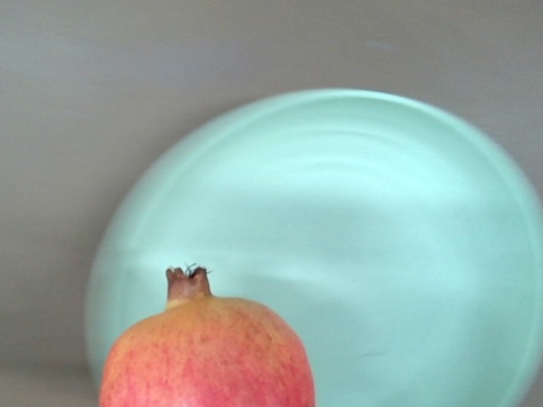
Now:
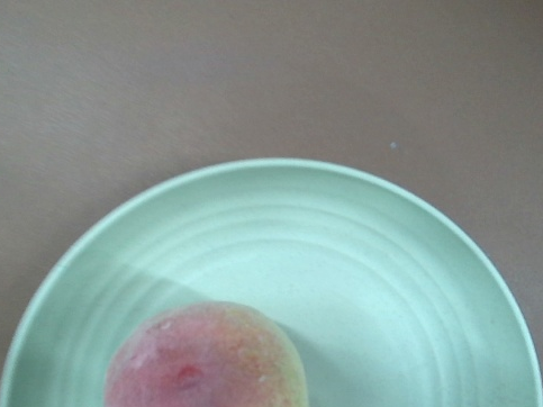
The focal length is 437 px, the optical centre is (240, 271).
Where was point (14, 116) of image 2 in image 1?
[29, 117]
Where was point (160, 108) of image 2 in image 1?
[157, 72]
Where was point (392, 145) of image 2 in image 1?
[379, 48]
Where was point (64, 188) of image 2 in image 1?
[95, 170]
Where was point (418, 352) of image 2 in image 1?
[434, 231]
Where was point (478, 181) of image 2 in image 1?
[465, 61]
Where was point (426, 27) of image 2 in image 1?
out of view
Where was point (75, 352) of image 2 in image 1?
[151, 306]
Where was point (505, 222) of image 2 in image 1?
[495, 93]
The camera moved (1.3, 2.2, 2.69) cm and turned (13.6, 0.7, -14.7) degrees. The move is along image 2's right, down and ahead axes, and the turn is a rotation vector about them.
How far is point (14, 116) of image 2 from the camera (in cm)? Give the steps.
Same point in image 1: (29, 117)
Lens distortion: small
With the camera's turn undone = (29, 117) rotated by (-13.6, -0.7, 14.7) degrees = (67, 180)
Parallax in y = 180 − 116 = 64 px
Pixels from centre = 180 − 271 = -91 px
Depth = (focal length × move down − pixels from centre × move ahead) / parallax = (437 × 2.2 − (-91) × 2.69) / 64 = (961.4 − (-244.79)) / 64 = 1206.19 / 64 = 18.8 cm
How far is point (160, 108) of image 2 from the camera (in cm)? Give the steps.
Same point in image 1: (157, 72)
Lens distortion: small
With the camera's turn undone = (157, 72) rotated by (-13.6, -0.7, 14.7) degrees = (195, 172)
Parallax in y = 172 − 108 = 64 px
Pixels from centre = 172 − 271 = -99 px
Depth = (focal length × move down − pixels from centre × move ahead) / parallax = (437 × 2.2 − (-99) × 2.69) / 64 = (961.4 − (-266.31)) / 64 = 1227.71 / 64 = 19.2 cm
